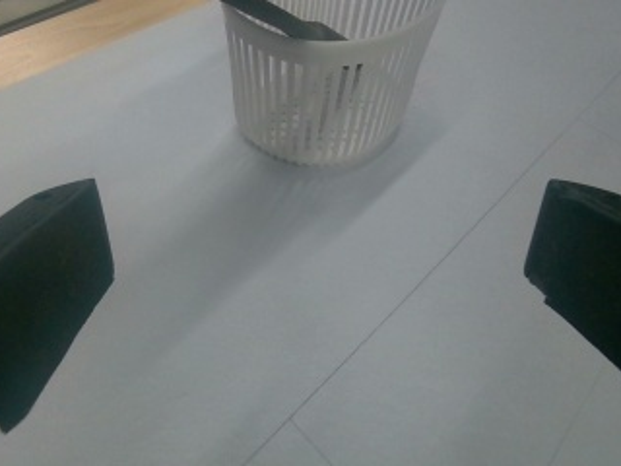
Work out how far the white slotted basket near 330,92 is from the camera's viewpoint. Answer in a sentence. The estimated depth of the white slotted basket near 330,92 from the camera is 8.5 inches.
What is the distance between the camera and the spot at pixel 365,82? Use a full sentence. The camera's distance to the spot at pixel 365,82 comes out to 8.5 inches.
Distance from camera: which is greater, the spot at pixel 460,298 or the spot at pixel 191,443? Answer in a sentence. Comparing the spot at pixel 191,443 and the spot at pixel 460,298, the more distant object is the spot at pixel 460,298.
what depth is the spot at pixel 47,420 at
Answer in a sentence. Relative to the camera, the spot at pixel 47,420 sits at a depth of 7.0 inches.
